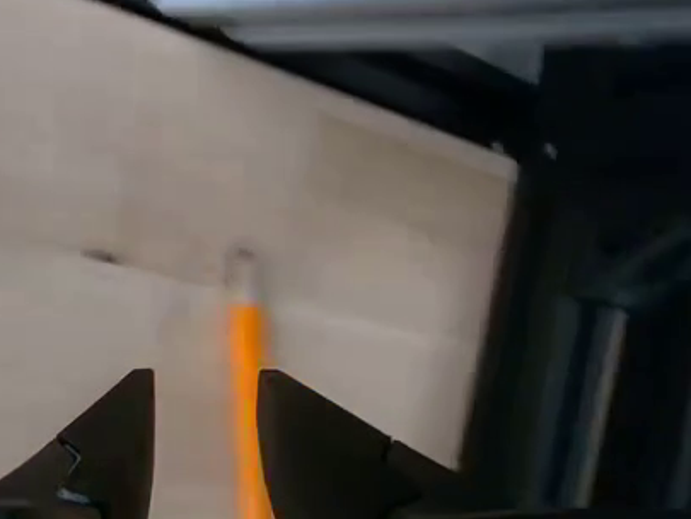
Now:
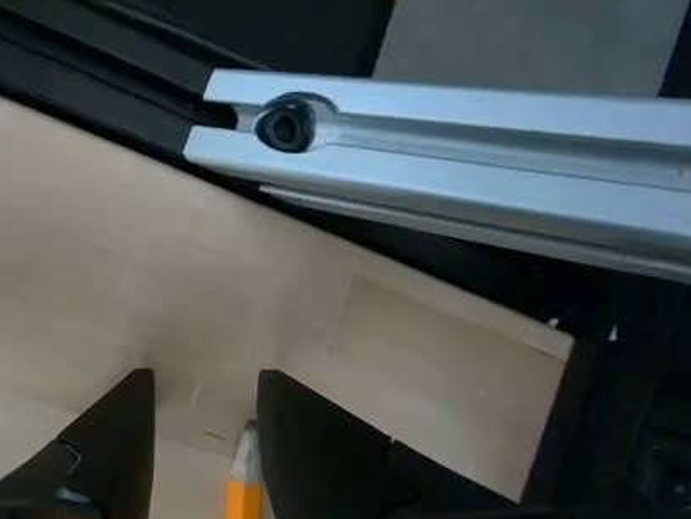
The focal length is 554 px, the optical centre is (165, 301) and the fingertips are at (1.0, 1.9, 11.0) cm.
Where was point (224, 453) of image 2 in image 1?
[215, 285]
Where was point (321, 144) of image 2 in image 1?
out of view
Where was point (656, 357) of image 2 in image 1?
[587, 170]
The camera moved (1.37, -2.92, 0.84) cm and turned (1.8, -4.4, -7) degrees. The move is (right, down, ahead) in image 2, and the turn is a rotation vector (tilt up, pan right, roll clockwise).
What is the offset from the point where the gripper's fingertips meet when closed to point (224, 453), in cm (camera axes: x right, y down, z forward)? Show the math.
Same point in image 1: (215, 285)
Lens distortion: small
With the camera's turn undone = (215, 285) rotated by (-1.8, 4.4, 7) degrees = (259, 311)
Parallax in y = 311 - 453 = -142 px
Pixels from centre = 311 - 301 = 10 px
Depth = (focal length * move down - pixels from centre * move ahead) / parallax = (554 * (-2.92) - 10 * 0.84) / (-142) = (-1617.68 - 8.4) / (-142) = -1626.08 / (-142) = 11.5 cm
Right of the camera = (x - centre x) * depth / focal length = (224 - 165) * 11.5 / 554 = 1.2 cm
Down from the camera = (y - centre y) * depth / focal length = (453 - 301) * 11.5 / 554 = 3.2 cm
Offset = (right, down, depth) - fingertips = (1.2, 3.2, 11.5) - (1.0, 1.9, 11.0) = (0.2, 1.3, 0.5) cm
Between the fingers? maybe
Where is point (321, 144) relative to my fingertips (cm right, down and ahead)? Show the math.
Same point in image 1: out of view, so can't triangulate
Depth ~ 10.1 cm
Right of the camera = (x - centre x) * depth / focal length = (321 - 165) * 10.1 / 554 = 2.8 cm
Down from the camera = (y - centre y) * depth / focal length = (144 - 301) * 10.1 / 554 = -2.9 cm
Offset = (right, down, depth) - fingertips = (2.8, -2.9, 10.1) - (1.0, 1.9, 11.0) = (1.8, -4.8, -0.9) cm
Between the fingers? no
